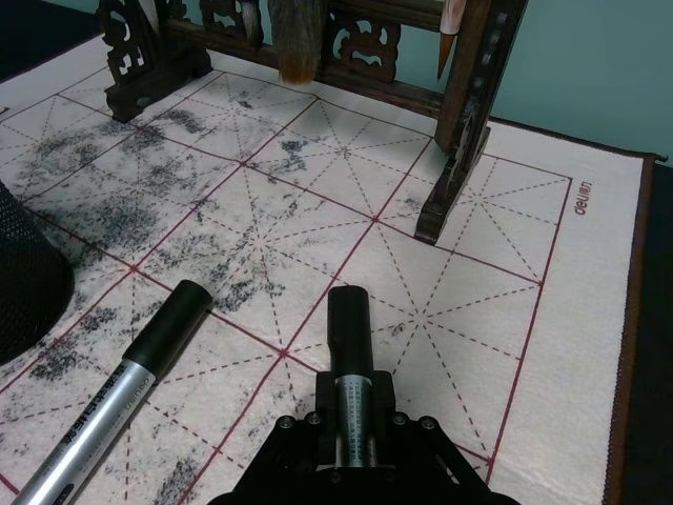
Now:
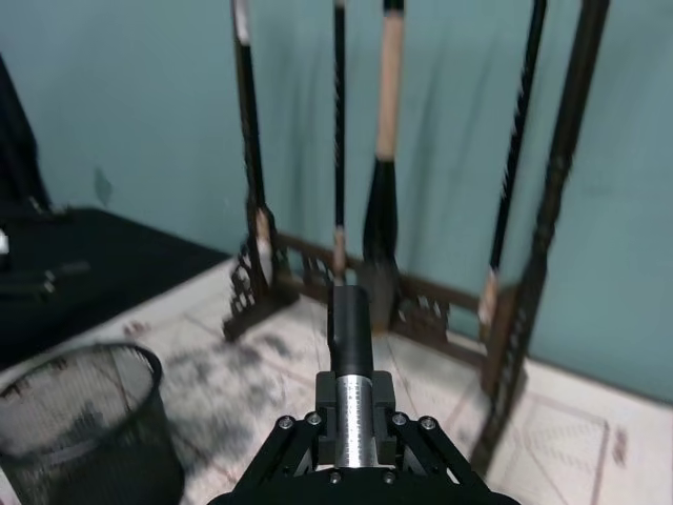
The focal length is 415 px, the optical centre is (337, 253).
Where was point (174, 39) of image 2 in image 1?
out of view
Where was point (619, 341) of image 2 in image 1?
[591, 96]
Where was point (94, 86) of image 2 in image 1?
out of view
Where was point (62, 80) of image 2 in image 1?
out of view
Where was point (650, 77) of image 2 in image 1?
out of view
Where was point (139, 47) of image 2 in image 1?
out of view
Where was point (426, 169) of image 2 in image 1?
out of view
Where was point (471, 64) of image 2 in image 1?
out of view
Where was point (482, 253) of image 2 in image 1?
hidden
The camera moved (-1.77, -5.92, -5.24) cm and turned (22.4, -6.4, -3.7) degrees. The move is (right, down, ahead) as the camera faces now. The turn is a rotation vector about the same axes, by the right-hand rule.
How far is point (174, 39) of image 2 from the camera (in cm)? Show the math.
Same point in image 1: out of view, so can't triangulate
Depth: about 50.5 cm
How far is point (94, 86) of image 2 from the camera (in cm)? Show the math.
Same point in image 1: out of view, so can't triangulate
Depth: about 63.0 cm
